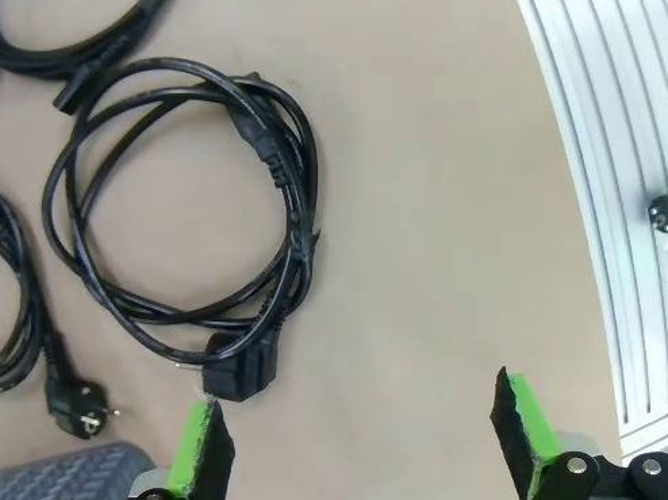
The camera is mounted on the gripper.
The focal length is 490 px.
**Question:** Distance of the plug at 235,376 from camera < 50 cm?
**Answer:** yep

**Question:** Compute the depth of the surface at 655,184 in camera coordinates. (in cm)
**Answer:** 39.6

**Question:** I want to know how far the surface at 419,320 is from the camera. (in cm)
**Answer:** 27.4

